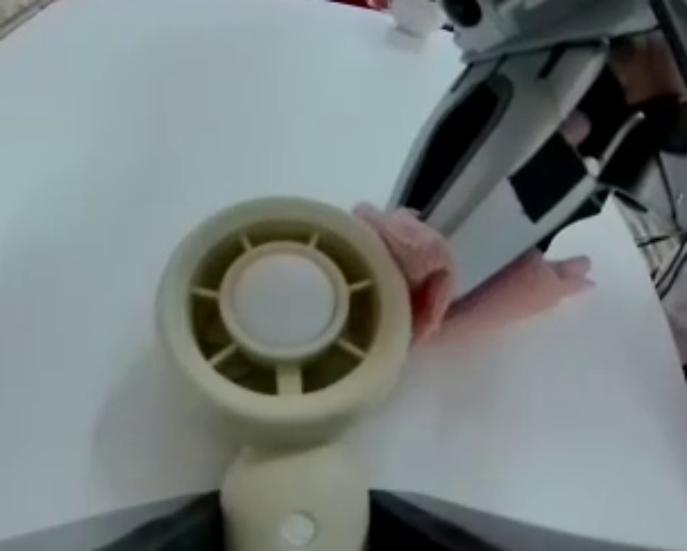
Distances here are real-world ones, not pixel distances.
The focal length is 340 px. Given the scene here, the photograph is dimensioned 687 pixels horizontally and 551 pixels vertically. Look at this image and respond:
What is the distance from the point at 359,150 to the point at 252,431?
174 mm

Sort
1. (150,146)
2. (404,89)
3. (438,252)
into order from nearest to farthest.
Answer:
(438,252) < (150,146) < (404,89)

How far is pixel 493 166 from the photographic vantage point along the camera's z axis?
10.1 centimetres

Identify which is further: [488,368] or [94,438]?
[488,368]

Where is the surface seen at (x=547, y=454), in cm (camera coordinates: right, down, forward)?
(9.4, 7.6, 13.1)

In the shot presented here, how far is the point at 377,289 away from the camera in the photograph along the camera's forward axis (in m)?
0.091

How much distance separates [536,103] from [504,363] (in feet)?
0.352

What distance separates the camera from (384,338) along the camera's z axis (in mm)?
84

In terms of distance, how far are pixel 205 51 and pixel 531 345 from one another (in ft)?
0.988

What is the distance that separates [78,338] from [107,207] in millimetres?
68

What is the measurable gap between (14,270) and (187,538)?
137 millimetres

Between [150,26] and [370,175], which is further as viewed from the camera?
[150,26]

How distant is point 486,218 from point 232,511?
0.108 meters

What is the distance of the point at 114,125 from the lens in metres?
0.170

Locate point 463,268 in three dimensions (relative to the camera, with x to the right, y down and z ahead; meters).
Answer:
(0.039, -0.003, 0.111)

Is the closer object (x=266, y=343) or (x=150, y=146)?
(x=266, y=343)

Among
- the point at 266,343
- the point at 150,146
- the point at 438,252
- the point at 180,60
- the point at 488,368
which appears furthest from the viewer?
the point at 180,60

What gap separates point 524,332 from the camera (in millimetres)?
162

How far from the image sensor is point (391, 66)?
284 millimetres

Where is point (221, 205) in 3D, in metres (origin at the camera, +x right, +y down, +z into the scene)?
(-0.057, -0.035, 0.155)

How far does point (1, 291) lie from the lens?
4.03 inches

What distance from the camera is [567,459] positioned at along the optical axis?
13.2 cm

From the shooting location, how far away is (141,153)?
0.534ft
